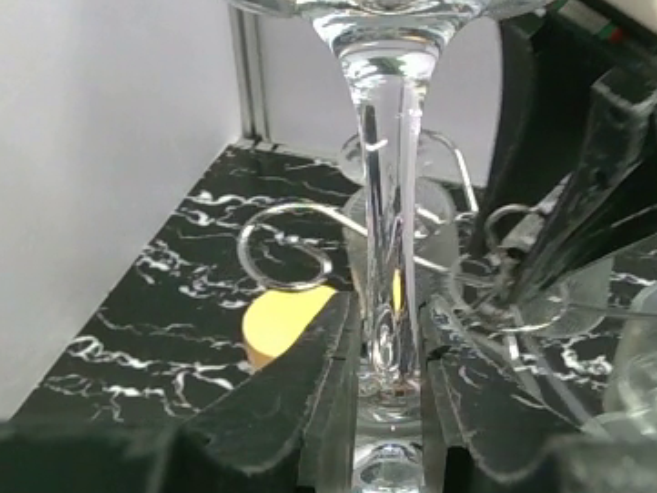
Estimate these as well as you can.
**Question:** How far does the camera sit from the surface at (301, 319)? Measure in cm. No need to be exact. Say it as you would aloud.
**Answer:** Seventy-one centimetres.

**Question:** How far does the camera sit from the surface at (90, 335)? Measure in cm. No need to be exact. Say it as you would aloud.
**Answer:** Seventy-six centimetres.

**Question:** How far does the camera sit from the surface at (535, 120)? Measure in cm. No need to be exact. Say it as you would aloud.
**Answer:** Twenty-eight centimetres.

**Question:** How far does the camera sit from the surface at (101, 235)? Measure in cm. No need to be exact. Say it as you would aloud.
**Answer:** Seventy-six centimetres.

